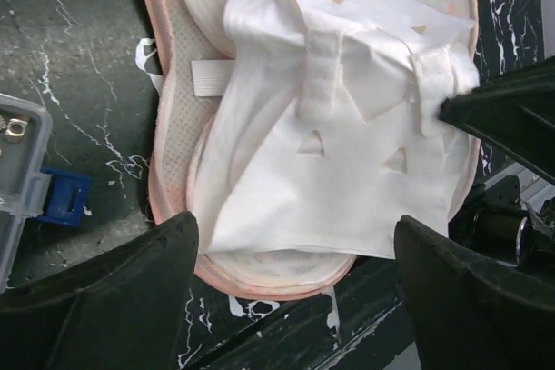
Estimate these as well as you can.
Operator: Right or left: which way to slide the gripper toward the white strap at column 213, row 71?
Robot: Left.
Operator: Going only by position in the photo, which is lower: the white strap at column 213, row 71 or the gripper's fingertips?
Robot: The gripper's fingertips.
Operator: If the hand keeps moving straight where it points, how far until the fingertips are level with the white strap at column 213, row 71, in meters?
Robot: 0.119 meters.
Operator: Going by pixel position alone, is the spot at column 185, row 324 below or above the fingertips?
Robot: Below.
